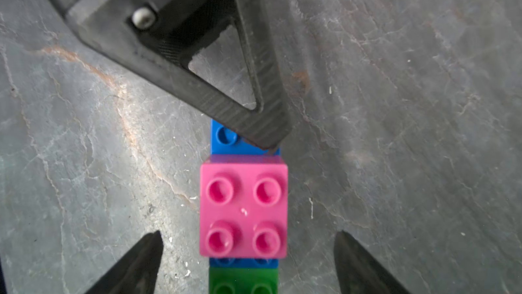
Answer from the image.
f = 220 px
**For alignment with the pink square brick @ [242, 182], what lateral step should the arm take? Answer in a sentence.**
The left/right gap between the gripper fingers and the pink square brick measures 0.003 m left.

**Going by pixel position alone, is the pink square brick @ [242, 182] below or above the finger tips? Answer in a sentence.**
In the photo, the pink square brick @ [242, 182] is above the finger tips.

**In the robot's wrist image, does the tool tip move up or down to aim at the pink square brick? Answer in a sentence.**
In my own camera frame, to point at the pink square brick I have to go up.

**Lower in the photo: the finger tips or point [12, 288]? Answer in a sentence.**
Point [12, 288] is lower in the photo.

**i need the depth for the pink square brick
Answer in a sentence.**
From the viewpoint of this photo, the pink square brick is 0.077 m away.

